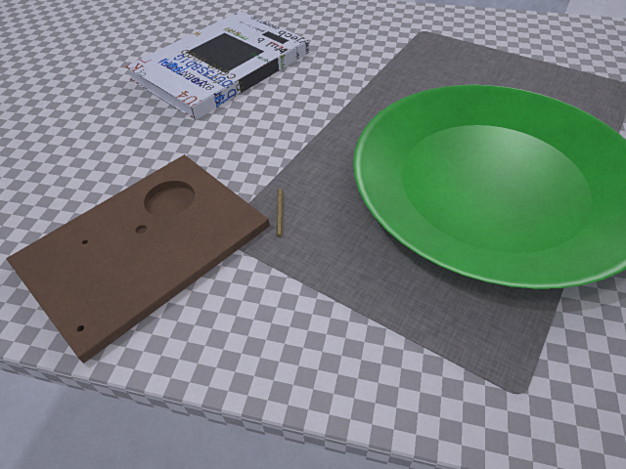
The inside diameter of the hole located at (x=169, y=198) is 4 centimetres.
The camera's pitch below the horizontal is 50 degrees.
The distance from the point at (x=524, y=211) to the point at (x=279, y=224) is 21 centimetres.
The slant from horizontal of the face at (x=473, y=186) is 0 degrees.
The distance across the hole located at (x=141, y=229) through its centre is 1 centimetre.
